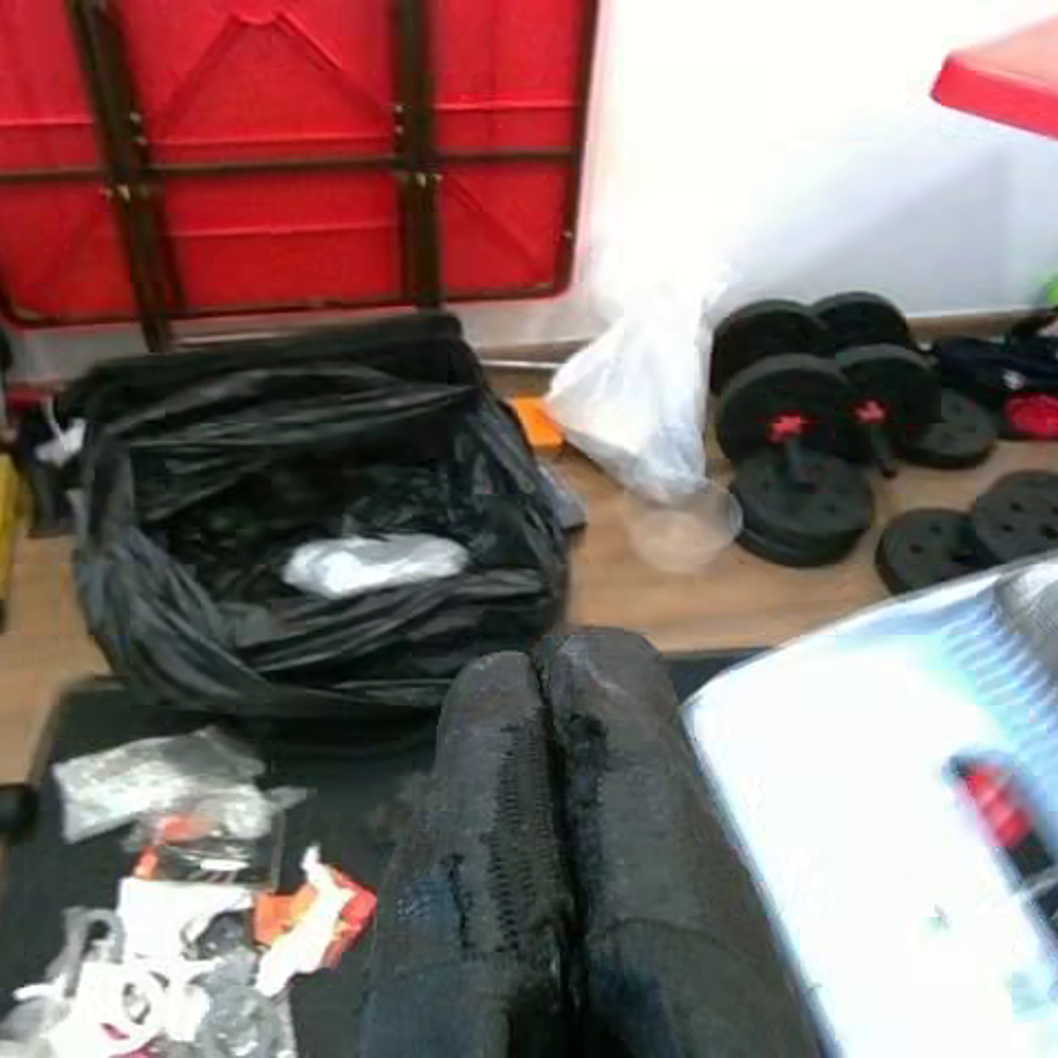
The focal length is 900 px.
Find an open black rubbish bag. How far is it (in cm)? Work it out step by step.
Location: (318, 554)
Edge pixels: (76, 566), (545, 499)
Apparent span = sqrt((545 - 76)**2 + (566 - 499)**2) = 474 px
Real span ~ 50.3 cm
Depth = focal length * real span / apparent span = 900 * 50.3 / 474 = 95.5 cm
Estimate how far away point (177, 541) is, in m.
1.030
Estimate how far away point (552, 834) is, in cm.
7.0
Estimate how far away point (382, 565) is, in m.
1.003
